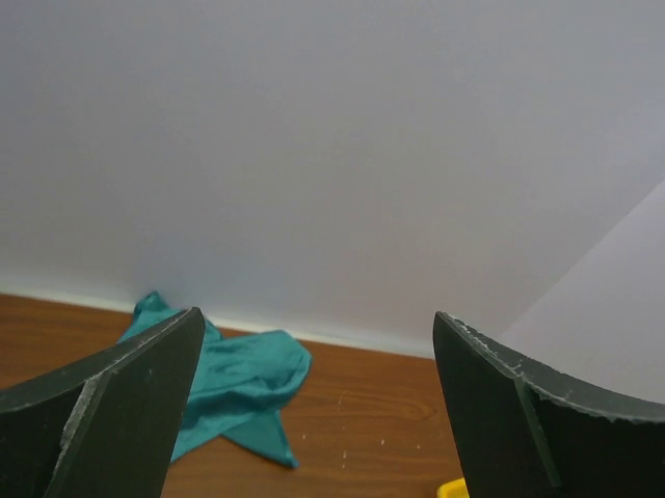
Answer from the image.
From the lens, pixel column 191, row 108 is about 55 cm away.
Measured from the camera, pixel column 508, row 398 is 8 cm away.
How much farther pixel column 150, row 143 is than pixel column 139, row 452 from the camera: 47 cm.
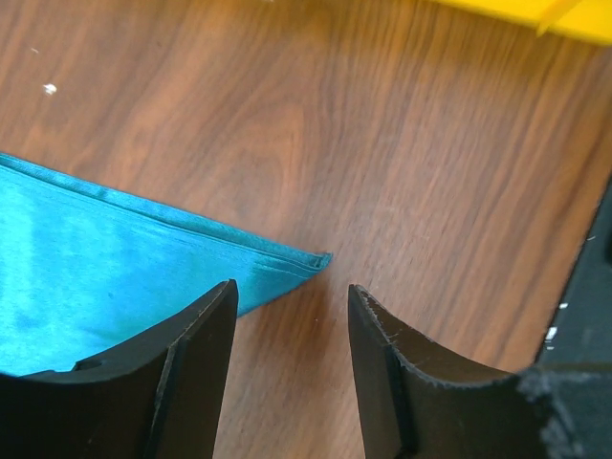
From the lens, pixel column 588, row 273 is about 19 cm away.
Measured from the camera, pixel column 378, row 87 is 19 cm away.
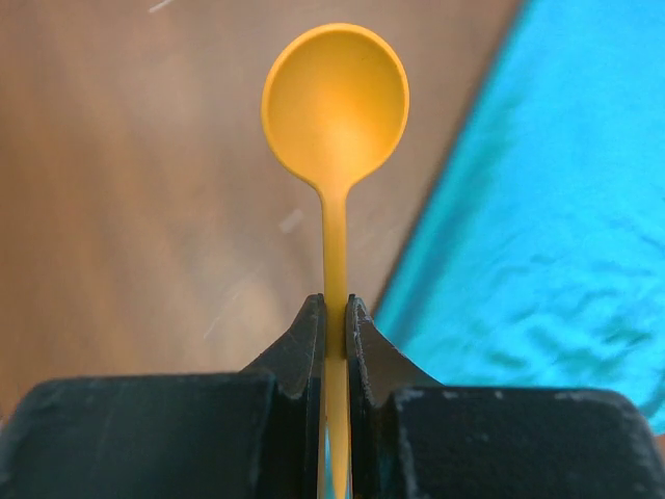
From the lens, pixel column 195, row 281 is about 26 cm away.
Measured from the camera, pixel column 169, row 147 is 25 cm away.
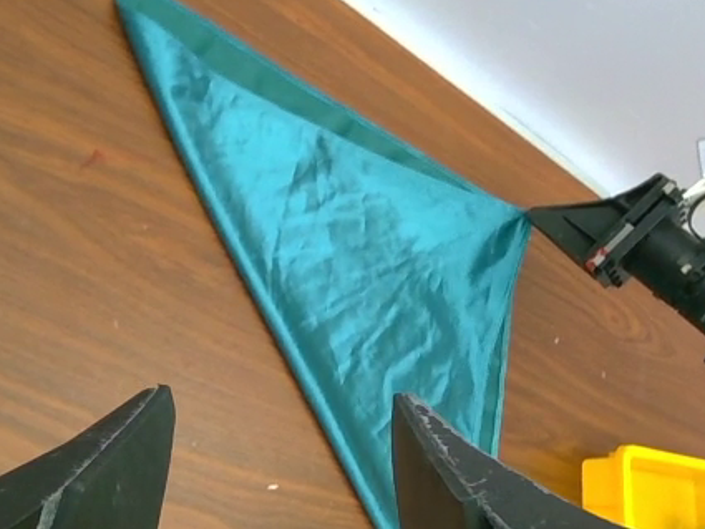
From the lens, pixel column 506, row 377 is about 67 cm away.
Measured from the camera, pixel column 141, row 226 is 48 cm away.
